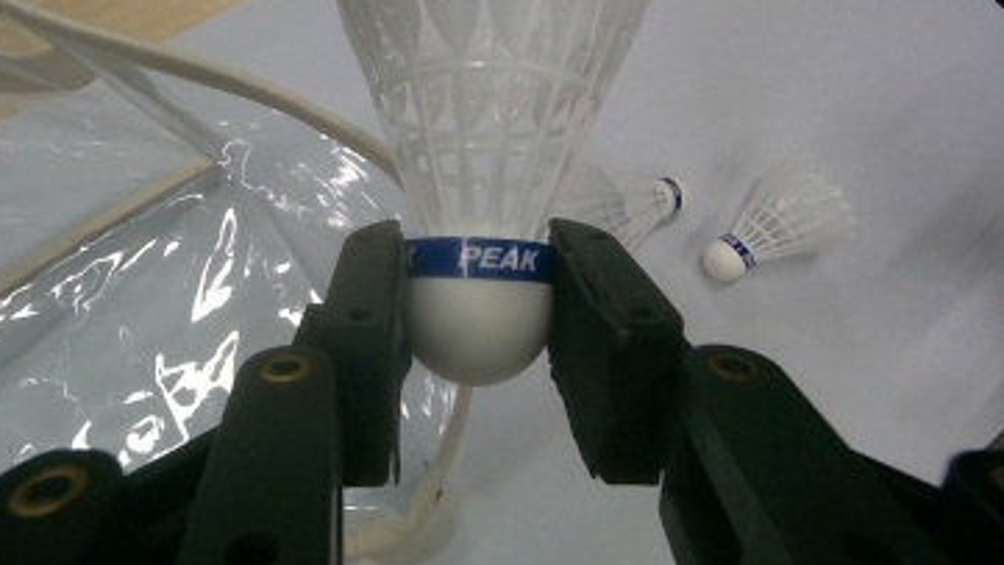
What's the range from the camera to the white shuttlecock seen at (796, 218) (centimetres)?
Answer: 35.3 cm
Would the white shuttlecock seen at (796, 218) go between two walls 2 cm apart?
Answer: No
